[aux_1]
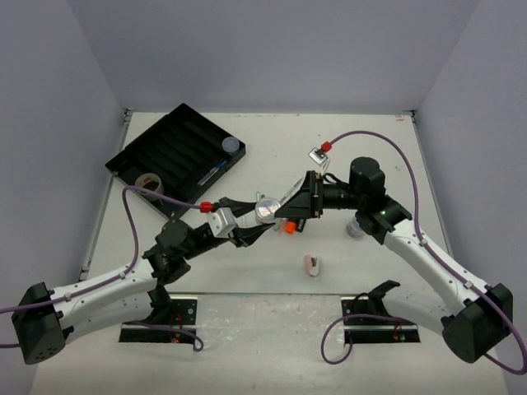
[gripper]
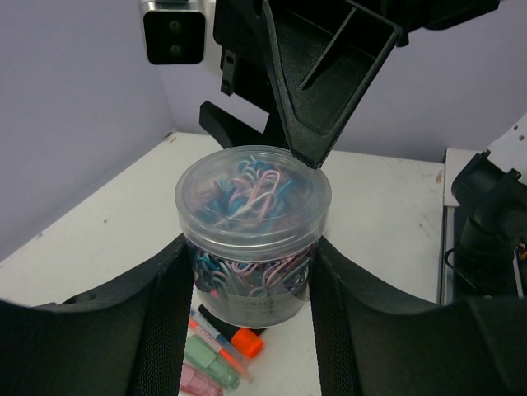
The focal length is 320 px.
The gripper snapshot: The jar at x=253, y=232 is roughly 5 cm across.
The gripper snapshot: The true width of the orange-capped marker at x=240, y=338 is 4 cm.
